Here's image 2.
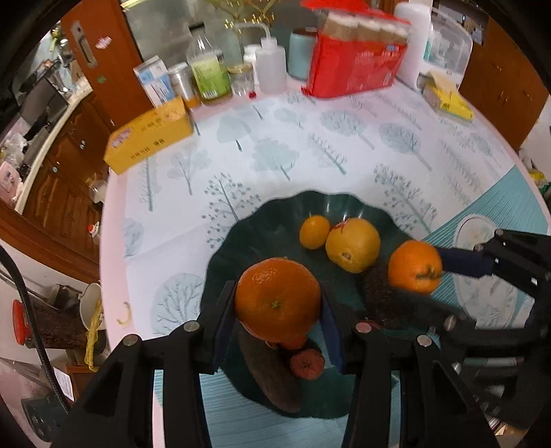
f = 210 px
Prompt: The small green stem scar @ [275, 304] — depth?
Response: Measured from the camera, the small green stem scar @ [275, 304] is 9 centimetres away.

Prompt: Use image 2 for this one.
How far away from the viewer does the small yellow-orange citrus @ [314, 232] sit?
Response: The small yellow-orange citrus @ [314, 232] appears at a camera distance of 21 centimetres.

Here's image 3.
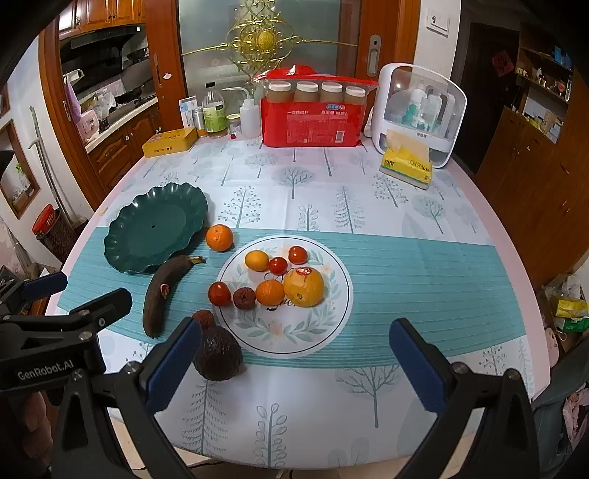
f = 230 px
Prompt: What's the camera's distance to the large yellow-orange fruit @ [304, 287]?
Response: Measured from the camera, the large yellow-orange fruit @ [304, 287] is 27 centimetres away.

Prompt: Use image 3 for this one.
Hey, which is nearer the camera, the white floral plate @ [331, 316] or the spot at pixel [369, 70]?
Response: The nearer to the camera, of the white floral plate @ [331, 316] and the spot at pixel [369, 70], is the white floral plate @ [331, 316].

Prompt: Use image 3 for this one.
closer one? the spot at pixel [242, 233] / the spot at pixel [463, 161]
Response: Of the spot at pixel [242, 233] and the spot at pixel [463, 161], the one in front from the camera's view is the spot at pixel [242, 233].

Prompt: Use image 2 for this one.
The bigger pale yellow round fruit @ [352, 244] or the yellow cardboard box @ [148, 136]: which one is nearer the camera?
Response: Of the yellow cardboard box @ [148, 136] and the bigger pale yellow round fruit @ [352, 244], the one nearer the lens is the bigger pale yellow round fruit.

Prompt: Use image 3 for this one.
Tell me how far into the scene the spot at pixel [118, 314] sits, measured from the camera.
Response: The spot at pixel [118, 314] is at a depth of 10 centimetres.

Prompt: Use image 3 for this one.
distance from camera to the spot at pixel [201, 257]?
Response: The spot at pixel [201, 257] has a depth from the camera of 34 centimetres.

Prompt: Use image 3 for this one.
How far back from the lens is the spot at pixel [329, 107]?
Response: The camera depth at the spot at pixel [329, 107] is 49 centimetres.

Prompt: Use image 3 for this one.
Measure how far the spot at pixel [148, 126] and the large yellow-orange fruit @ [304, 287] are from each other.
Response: The Euclidean distance from the spot at pixel [148, 126] to the large yellow-orange fruit @ [304, 287] measures 198 centimetres.

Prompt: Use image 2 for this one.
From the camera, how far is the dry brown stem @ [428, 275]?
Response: The distance from the camera to the dry brown stem @ [428, 275] is 10 centimetres.

